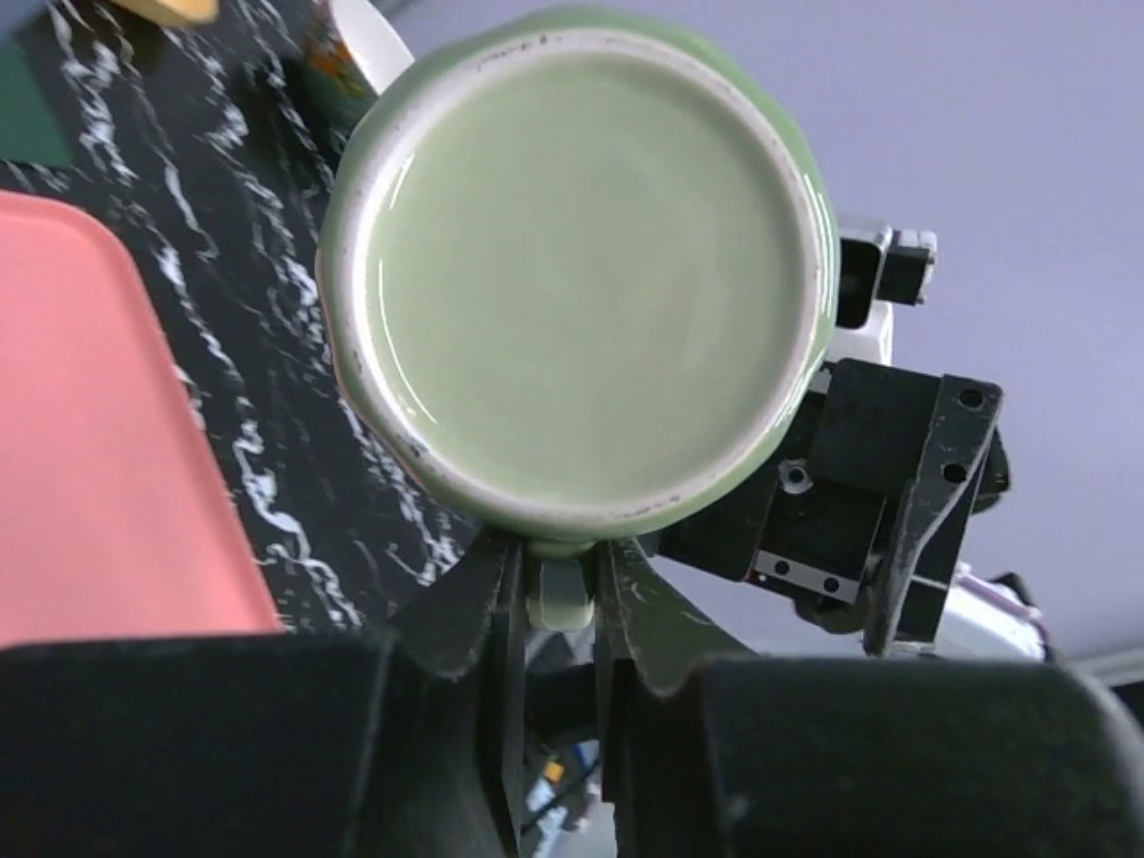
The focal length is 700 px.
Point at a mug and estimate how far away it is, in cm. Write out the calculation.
Pixel: (578, 249)
Endpoints: (337, 370), (823, 185)
Apparent span = √((823 − 337)² + (370 − 185)²) = 520 px
Actual span ≈ 7.3 cm
Distance from the camera = focal length × actual span ÷ apparent span = 700 × 7.3 ÷ 520 = 9.8 cm
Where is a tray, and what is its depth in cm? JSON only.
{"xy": [126, 544], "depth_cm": 35.4}
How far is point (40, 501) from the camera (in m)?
0.326
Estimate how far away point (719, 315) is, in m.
0.098
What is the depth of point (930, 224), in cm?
72.5
